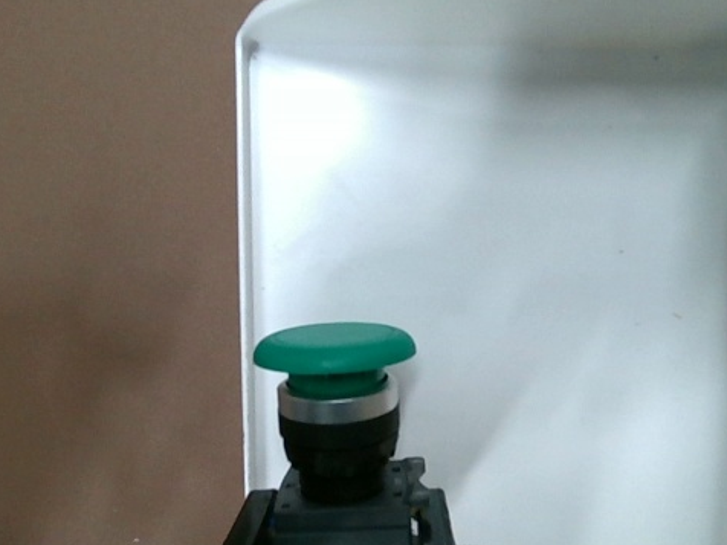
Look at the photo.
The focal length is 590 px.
Operator: Which one is less deep in the scene, the surface at (472, 373) or the surface at (298, 544)?
Robot: the surface at (298, 544)
Operator: Can you tell how far the surface at (153, 339) is from the camera?
Robot: 10.6 inches
Operator: If I'm looking through this camera, how far away is the surface at (695, 426)?
Robot: 8.2 inches
Operator: Is the surface at (691, 309) less than 11 inches away from where the picture was taken?
Robot: yes
Operator: I'd like to know the distance between the surface at (555, 0) and the surface at (153, 339).
Robot: 8.2 inches
Operator: Can you see whether the surface at (717, 390) or the surface at (555, 0) is farther from the camera?
Robot: the surface at (717, 390)
